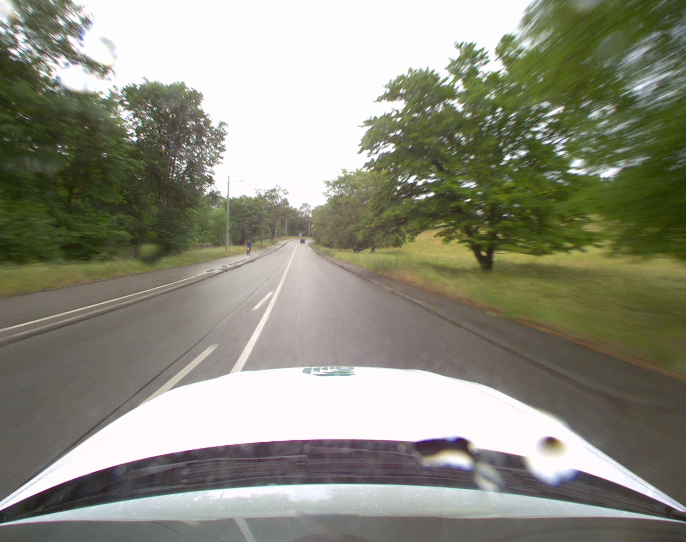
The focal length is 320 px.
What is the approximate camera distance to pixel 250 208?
197ft

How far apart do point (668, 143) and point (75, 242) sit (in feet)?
69.8

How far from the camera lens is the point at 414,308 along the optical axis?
8.03m

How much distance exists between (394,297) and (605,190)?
213 inches

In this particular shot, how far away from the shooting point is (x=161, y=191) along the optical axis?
80.3 ft

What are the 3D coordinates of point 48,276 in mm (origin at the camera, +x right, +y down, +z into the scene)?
(-9068, 168, 9261)

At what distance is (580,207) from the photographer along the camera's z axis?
5809 mm

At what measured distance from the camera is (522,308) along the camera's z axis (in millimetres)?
6905

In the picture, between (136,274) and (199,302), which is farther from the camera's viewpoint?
(136,274)

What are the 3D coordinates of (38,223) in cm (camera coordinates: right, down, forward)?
(-1251, -190, 1215)

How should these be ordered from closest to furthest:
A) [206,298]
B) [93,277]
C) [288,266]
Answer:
[206,298]
[93,277]
[288,266]

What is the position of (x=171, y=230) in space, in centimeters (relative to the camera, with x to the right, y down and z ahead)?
(-1390, -320, 2462)

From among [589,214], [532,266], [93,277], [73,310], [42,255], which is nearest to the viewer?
[589,214]

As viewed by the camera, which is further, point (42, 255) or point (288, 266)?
point (288, 266)

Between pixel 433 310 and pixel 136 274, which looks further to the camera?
pixel 136 274

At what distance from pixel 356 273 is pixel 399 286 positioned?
529 centimetres

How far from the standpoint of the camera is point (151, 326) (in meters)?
6.10

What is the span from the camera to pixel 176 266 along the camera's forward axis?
1851cm

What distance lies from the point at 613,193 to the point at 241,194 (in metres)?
63.6

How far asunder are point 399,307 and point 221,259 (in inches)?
911

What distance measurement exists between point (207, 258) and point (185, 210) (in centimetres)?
452

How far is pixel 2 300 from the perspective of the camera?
7398mm

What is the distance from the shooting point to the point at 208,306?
27.3 ft
